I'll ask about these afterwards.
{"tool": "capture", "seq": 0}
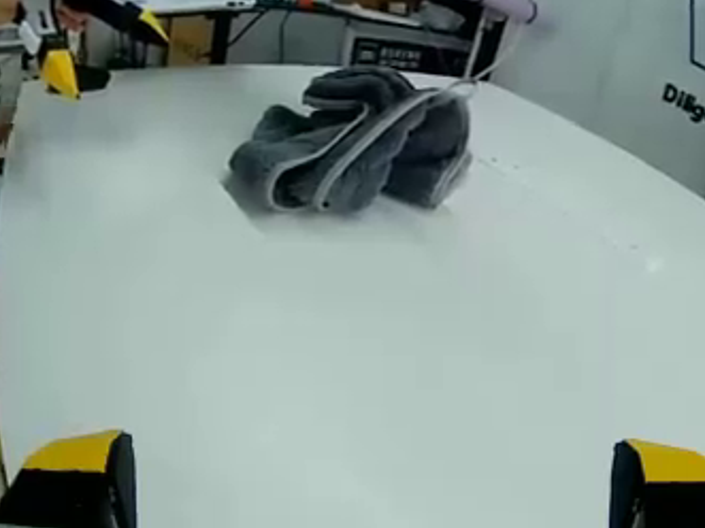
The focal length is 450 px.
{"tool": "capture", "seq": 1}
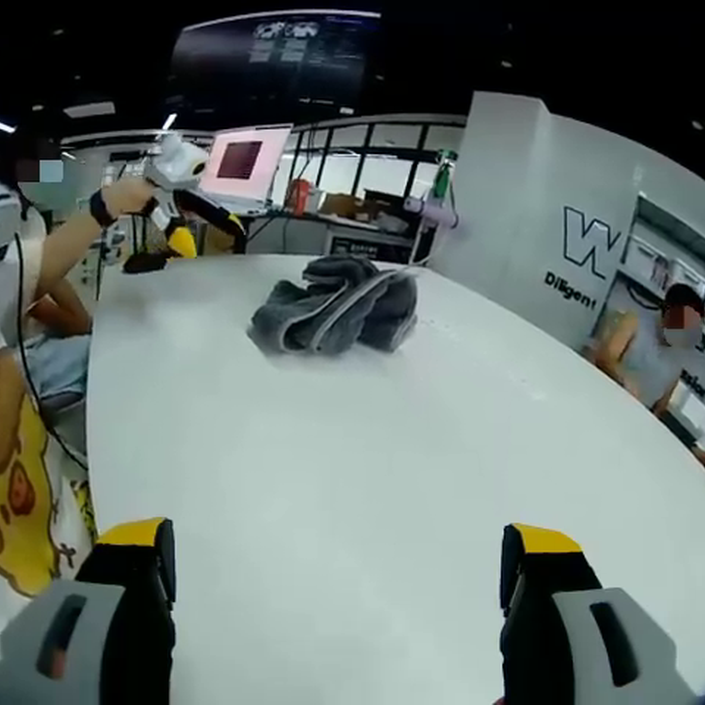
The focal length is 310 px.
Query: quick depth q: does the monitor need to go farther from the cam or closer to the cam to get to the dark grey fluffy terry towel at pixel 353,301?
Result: closer
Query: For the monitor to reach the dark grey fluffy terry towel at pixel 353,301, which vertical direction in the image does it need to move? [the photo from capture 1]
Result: down
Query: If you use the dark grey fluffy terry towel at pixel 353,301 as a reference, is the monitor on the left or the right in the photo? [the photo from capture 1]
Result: left
